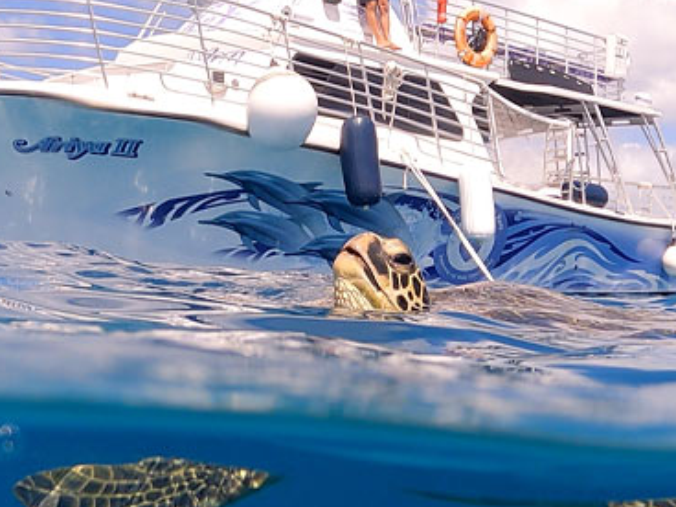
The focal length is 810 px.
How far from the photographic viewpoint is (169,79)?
9879 mm

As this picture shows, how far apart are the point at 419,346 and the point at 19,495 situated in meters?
2.81

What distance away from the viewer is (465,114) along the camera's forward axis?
1093cm

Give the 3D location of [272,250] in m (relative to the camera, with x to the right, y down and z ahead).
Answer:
(-0.73, -0.03, 9.23)

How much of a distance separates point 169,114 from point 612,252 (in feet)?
22.8

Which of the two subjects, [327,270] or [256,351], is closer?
[256,351]

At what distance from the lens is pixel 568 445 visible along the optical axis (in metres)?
4.98

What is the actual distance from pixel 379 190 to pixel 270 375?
4.35 meters

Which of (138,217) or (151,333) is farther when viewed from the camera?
(138,217)

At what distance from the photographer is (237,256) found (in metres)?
9.16

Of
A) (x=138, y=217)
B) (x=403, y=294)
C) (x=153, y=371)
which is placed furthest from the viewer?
(x=138, y=217)

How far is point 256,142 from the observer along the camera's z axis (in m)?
8.57

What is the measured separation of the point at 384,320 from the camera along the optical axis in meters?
5.53

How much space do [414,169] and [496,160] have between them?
2.11m

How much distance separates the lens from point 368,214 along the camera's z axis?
9444mm

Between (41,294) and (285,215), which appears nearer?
(41,294)

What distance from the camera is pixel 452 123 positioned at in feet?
34.1

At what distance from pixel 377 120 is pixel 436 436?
5.93 metres

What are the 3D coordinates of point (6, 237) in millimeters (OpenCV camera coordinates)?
(-3707, -179, 9231)

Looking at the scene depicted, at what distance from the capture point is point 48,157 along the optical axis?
8650 millimetres

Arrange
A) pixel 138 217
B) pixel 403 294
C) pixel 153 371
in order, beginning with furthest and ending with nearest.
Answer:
pixel 138 217 → pixel 403 294 → pixel 153 371

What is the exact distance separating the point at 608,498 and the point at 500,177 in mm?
5690

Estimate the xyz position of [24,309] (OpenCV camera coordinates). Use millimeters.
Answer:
(-2144, 381, 5666)
